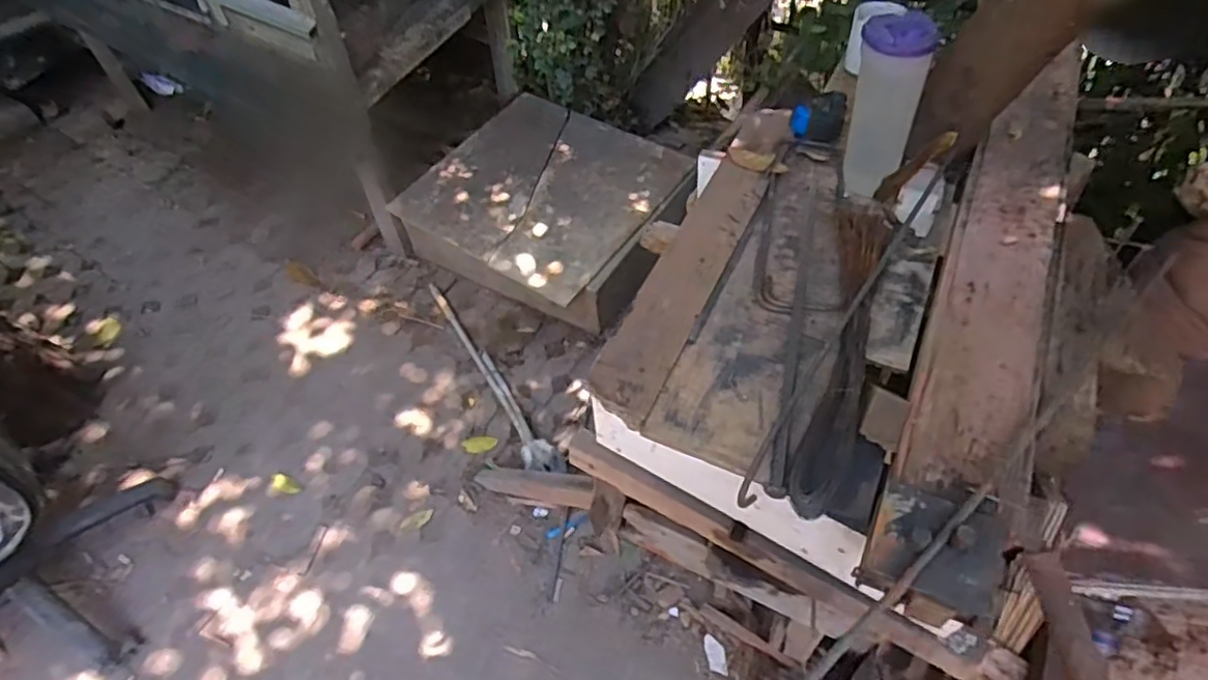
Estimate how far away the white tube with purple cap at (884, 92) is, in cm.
86.1
